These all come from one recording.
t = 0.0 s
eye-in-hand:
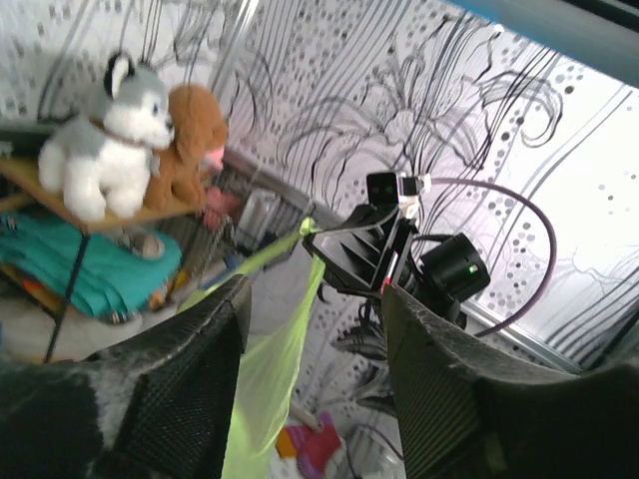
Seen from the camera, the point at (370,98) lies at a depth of 850 mm.
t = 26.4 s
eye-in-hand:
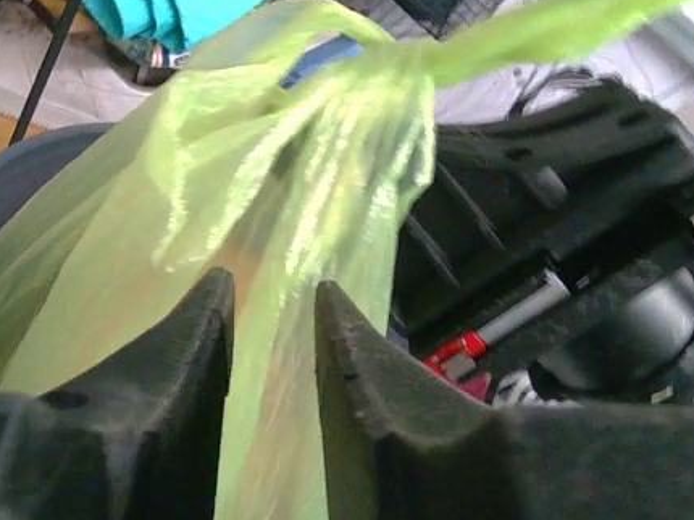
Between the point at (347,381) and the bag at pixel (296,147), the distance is 85 mm.
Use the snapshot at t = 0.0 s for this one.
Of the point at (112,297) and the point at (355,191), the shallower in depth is the point at (112,297).
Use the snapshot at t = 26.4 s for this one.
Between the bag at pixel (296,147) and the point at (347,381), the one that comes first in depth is the point at (347,381).
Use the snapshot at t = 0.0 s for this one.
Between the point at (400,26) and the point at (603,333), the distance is 751 mm.
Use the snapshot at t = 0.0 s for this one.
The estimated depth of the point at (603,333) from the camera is 766 mm.
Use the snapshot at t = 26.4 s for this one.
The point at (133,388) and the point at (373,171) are 92 mm apart.
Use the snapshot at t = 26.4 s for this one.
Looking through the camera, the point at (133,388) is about 79 mm away.
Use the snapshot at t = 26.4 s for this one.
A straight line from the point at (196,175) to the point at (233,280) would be 30 mm long.
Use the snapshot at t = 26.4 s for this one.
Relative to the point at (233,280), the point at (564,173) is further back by 34 mm.
